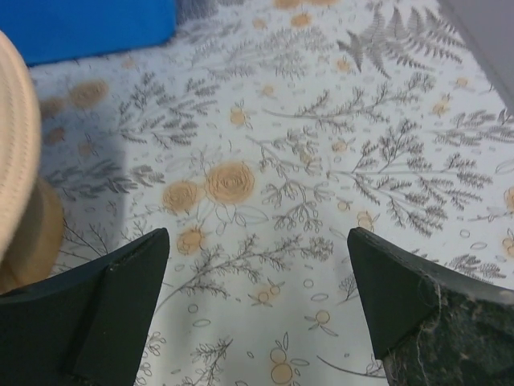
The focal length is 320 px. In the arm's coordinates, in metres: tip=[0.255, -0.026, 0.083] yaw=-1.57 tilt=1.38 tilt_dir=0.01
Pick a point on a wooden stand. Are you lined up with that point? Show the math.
Wooden stand: pixel (30, 255)
Going straight down, the gripper lands at: (267, 277)
Gap right in the image ≈ -0.161 m
Gap up in the image ≈ 0.011 m
Image right, in the arm's axes = (cos(yaw), sin(yaw)) = (cos(-1.57), sin(-1.57)) = (0.001, -1.000)
Image up, in the arm's axes = (-sin(yaw), cos(yaw)) = (1.000, 0.001)
Move = gap right × image right + gap up × image up = -0.161 × (0.001, -1.000) + 0.011 × (1.000, 0.001) = (0.011, 0.161) m
Goal = tip + move = (0.255, -0.026) + (0.011, 0.161) = (0.266, 0.135) m
Distance to move = √(0.011² + 0.161²) = 0.161 m
Lined up (within 0.02 m)? 0.161 ≥ 0.02, so no
